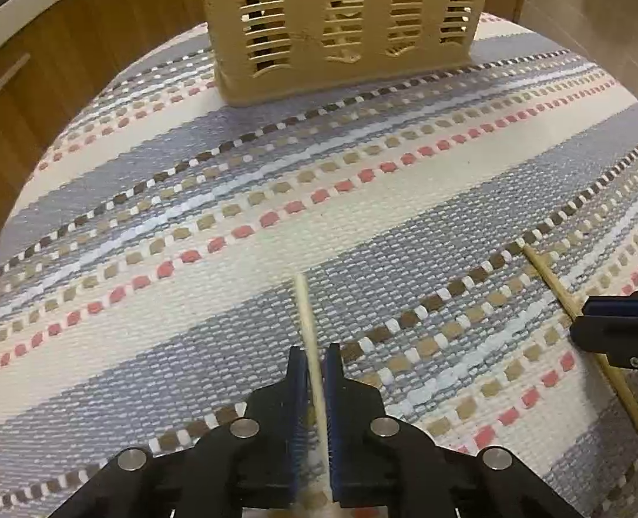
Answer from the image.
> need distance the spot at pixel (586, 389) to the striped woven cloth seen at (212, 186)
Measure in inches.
That's roughly 8.0 inches.
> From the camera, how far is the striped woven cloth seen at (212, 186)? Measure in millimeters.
Roughly 176 millimeters from the viewpoint.
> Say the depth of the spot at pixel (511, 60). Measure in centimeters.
Somewhere near 24.8 centimeters.
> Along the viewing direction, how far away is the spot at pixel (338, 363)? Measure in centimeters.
About 11.0 centimeters from the camera.
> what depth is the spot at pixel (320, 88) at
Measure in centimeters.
21.2 centimeters or so.
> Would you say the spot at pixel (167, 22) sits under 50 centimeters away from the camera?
No.
